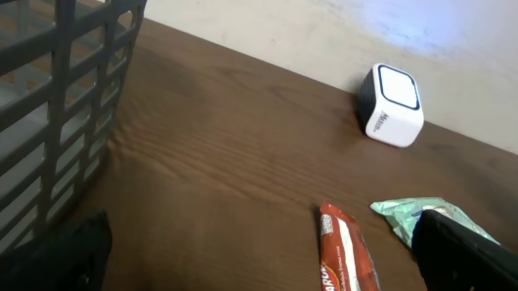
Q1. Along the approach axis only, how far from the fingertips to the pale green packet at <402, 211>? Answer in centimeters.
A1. 20.5 centimeters

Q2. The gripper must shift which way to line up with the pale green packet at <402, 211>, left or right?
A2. right

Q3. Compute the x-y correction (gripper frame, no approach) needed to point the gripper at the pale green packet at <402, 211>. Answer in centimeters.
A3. right 16.2 centimeters and down 18.4 centimeters

